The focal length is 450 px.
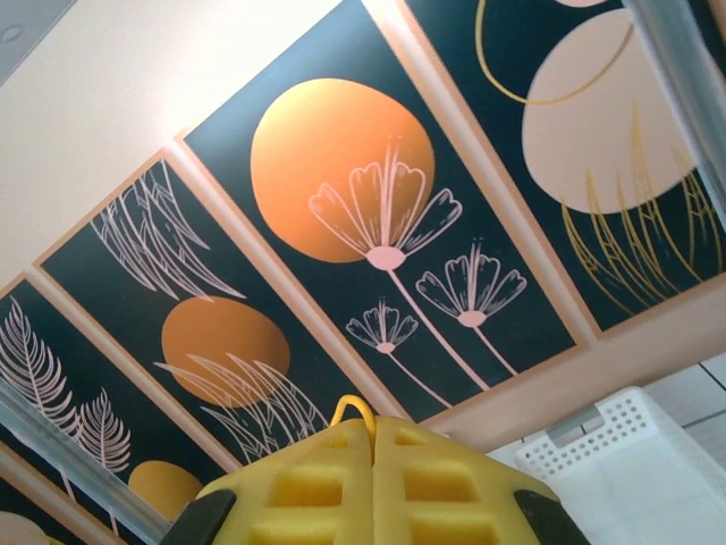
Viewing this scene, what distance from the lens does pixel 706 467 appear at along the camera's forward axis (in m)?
0.543

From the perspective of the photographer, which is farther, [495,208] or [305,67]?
[495,208]

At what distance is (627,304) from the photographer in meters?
0.684

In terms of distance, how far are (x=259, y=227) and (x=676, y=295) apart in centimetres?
64.1

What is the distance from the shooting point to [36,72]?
0.617 meters

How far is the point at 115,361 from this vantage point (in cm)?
81.0

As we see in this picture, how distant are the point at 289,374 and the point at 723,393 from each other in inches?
25.89

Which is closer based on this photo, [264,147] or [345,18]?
[345,18]

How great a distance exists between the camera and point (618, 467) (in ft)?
2.067

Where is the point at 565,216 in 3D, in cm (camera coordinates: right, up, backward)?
(29.0, 8.7, -63.8)

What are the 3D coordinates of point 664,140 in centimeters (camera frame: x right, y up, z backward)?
(39.9, 18.1, -58.7)

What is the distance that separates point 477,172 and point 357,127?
0.176m

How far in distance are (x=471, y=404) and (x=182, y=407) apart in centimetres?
53.4

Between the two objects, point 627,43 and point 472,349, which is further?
point 472,349

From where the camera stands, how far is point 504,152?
24.01 inches

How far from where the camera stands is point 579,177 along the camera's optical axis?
61.5 centimetres

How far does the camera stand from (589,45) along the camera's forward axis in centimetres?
55.0
